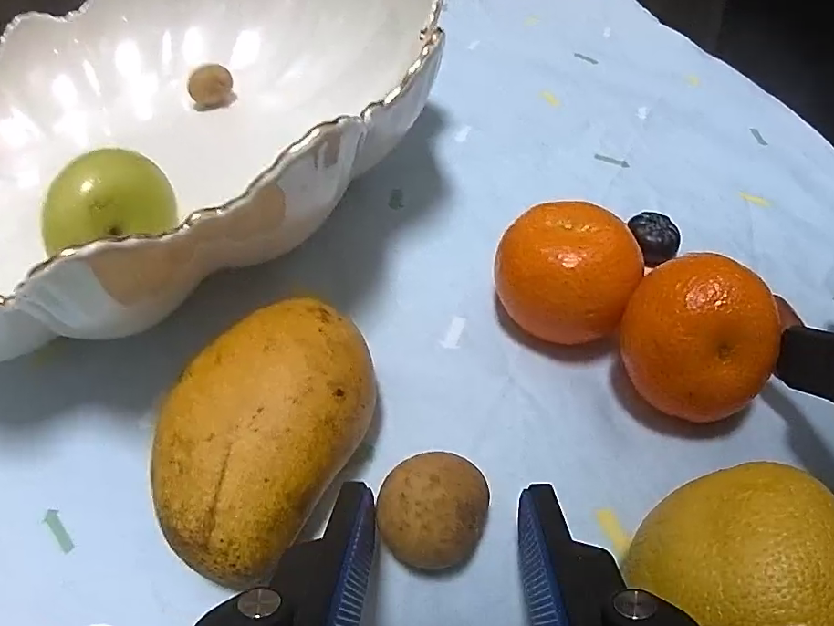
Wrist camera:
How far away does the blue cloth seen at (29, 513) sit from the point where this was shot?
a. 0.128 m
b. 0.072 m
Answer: a
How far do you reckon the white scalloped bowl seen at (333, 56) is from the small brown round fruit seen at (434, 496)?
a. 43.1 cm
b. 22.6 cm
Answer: b
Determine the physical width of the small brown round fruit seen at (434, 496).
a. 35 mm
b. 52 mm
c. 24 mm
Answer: c
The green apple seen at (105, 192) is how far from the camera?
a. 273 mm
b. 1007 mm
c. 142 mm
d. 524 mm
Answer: c
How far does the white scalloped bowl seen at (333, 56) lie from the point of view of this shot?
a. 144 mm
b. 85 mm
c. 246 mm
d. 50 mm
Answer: c
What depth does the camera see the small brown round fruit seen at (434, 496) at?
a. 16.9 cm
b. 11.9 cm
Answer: b
